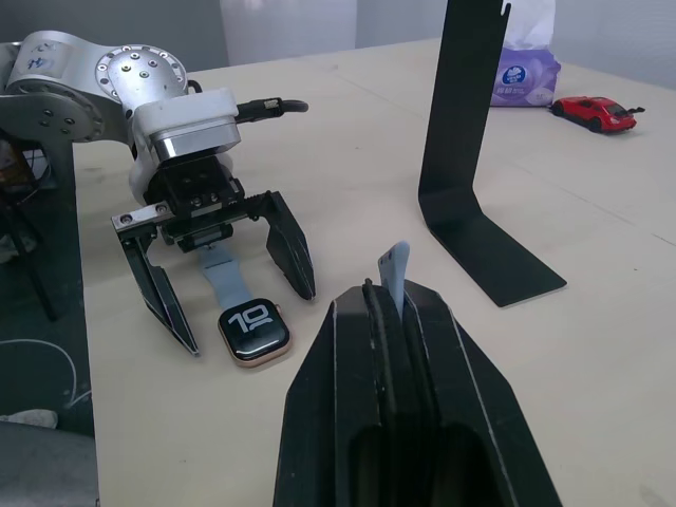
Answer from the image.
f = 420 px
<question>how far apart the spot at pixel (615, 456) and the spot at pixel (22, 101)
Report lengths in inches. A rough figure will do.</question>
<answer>14 inches</answer>
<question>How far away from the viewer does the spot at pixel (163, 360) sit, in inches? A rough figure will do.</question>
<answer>9 inches</answer>
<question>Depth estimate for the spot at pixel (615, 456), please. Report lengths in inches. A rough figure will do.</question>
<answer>7 inches</answer>
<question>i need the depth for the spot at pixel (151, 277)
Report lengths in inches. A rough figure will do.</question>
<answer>9 inches</answer>
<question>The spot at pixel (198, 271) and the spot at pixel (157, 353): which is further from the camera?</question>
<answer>The spot at pixel (198, 271)</answer>
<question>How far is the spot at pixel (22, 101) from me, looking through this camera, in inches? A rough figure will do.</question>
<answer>10 inches</answer>
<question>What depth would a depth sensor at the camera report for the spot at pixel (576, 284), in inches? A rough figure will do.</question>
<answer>11 inches</answer>
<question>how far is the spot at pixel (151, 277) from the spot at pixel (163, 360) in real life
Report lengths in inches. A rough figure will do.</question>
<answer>2 inches</answer>
